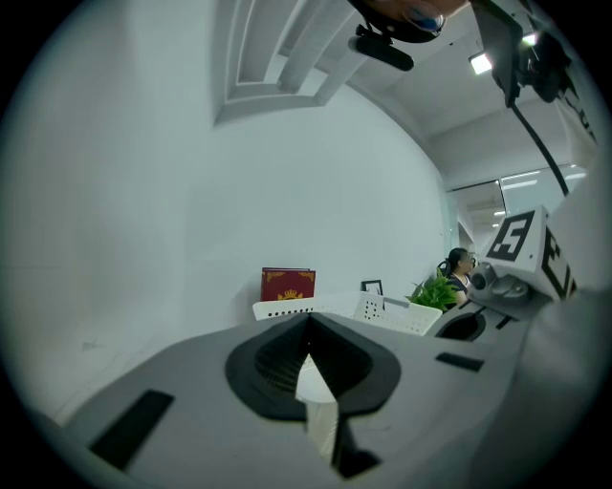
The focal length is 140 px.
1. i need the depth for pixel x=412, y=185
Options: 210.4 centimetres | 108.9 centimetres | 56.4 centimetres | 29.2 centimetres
108.9 centimetres
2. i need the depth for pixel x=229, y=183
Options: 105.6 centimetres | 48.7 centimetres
48.7 centimetres
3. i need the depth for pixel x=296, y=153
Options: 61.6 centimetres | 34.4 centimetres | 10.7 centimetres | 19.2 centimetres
61.6 centimetres
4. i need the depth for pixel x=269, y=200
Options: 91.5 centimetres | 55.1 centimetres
55.1 centimetres
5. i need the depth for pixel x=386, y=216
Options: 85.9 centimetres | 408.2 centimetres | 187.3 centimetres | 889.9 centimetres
85.9 centimetres
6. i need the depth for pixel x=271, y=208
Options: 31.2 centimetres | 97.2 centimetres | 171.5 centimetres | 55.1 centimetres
55.1 centimetres
